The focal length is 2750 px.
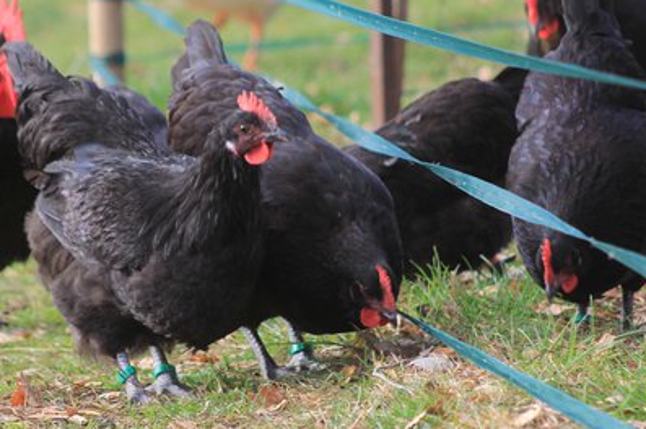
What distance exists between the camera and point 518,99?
37.3ft

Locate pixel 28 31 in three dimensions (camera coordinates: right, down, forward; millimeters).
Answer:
(-2814, -1749, 26167)

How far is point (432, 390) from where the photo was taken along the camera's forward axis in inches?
327

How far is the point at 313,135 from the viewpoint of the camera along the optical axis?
9689 millimetres

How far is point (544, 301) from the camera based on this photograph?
10118 millimetres

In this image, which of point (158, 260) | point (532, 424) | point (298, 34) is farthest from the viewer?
point (298, 34)

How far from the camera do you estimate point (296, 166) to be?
9195 millimetres

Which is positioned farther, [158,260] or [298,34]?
[298,34]

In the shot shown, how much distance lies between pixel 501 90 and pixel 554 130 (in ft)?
6.30

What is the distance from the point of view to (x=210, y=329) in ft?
28.6

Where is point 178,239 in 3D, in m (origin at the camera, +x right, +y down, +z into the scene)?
(-0.46, 0.08, 8.75)

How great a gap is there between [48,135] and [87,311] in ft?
2.96

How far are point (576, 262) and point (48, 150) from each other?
2296 mm

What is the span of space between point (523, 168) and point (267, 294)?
1.07 metres

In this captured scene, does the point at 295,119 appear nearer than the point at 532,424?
No

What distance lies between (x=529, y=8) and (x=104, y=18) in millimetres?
3303

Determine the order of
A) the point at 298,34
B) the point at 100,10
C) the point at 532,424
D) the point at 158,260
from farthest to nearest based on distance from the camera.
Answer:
1. the point at 298,34
2. the point at 100,10
3. the point at 158,260
4. the point at 532,424

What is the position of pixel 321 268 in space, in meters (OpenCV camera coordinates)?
(-0.01, 0.18, 8.91)

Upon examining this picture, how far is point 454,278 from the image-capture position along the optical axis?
10399mm

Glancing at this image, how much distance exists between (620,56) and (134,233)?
6.76 ft

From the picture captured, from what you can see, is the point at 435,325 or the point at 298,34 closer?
the point at 435,325

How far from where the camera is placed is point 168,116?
34.6ft

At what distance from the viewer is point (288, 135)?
9554mm
